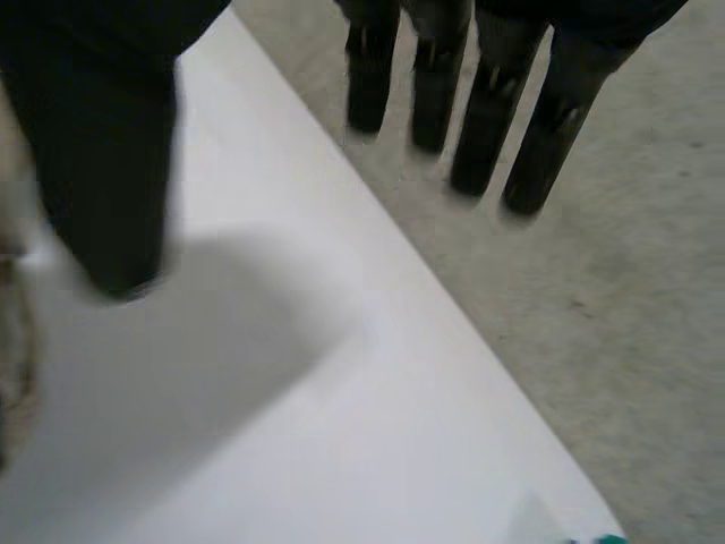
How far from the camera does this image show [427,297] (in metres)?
0.46

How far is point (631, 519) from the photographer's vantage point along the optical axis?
19.74 inches

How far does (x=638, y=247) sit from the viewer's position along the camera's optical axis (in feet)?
1.50

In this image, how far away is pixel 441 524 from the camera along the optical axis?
0.23 metres

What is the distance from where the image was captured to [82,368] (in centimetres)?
14.0

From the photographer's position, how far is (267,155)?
0.36 meters

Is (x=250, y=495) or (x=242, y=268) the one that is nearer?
(x=250, y=495)

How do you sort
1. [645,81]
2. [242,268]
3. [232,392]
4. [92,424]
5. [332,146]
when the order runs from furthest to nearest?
1. [332,146]
2. [645,81]
3. [242,268]
4. [232,392]
5. [92,424]

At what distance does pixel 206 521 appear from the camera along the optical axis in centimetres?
13.9

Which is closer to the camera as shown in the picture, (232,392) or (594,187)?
(232,392)

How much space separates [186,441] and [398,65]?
1.565 ft

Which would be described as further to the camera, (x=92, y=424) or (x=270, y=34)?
(x=270, y=34)

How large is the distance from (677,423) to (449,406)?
1.021ft

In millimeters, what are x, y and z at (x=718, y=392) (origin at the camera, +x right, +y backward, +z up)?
(368, -452, -127)

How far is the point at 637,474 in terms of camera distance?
49.1 cm

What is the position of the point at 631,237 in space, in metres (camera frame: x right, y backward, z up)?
(0.282, -0.457, 0.032)

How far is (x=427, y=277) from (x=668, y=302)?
0.25 meters

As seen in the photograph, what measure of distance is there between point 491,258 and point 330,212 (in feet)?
0.72

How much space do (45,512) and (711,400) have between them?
565 millimetres

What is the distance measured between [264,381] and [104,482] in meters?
0.08

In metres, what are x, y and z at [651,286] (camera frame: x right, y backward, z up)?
(0.303, -0.458, -0.018)

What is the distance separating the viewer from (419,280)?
1.550 feet

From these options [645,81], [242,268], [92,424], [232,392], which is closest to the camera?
[92,424]
